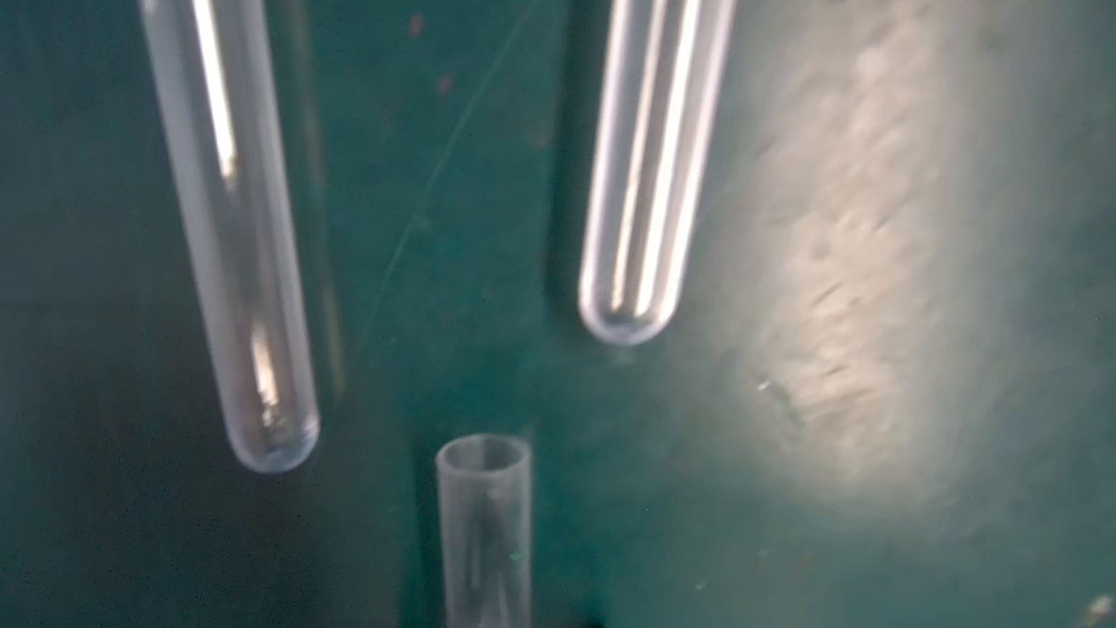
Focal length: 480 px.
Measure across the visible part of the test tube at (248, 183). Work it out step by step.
Real size ≈ 1.8 cm
Endpoints: (178, 197), (287, 176)
Apparent size = √((287 - 178)² + (197 - 176)²) = 111 px
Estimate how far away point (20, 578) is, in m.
0.101
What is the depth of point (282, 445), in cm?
8.5
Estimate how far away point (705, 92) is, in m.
0.065
